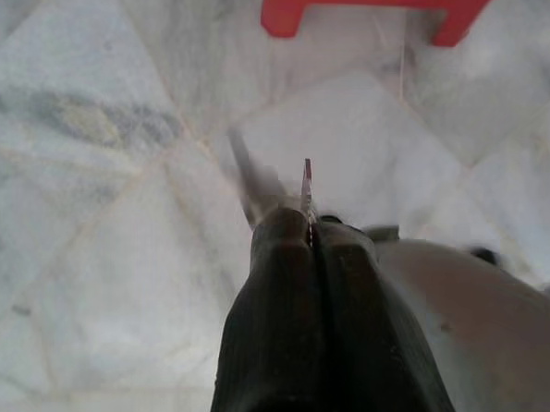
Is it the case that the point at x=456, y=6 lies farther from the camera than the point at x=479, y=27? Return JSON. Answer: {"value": false}
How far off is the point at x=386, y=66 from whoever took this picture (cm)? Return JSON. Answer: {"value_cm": 62.6}
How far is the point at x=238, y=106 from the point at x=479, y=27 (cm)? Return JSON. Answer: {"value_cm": 43.3}
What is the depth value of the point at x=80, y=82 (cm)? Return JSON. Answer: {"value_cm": 61.9}
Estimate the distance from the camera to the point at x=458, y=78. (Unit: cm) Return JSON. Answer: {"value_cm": 63.3}
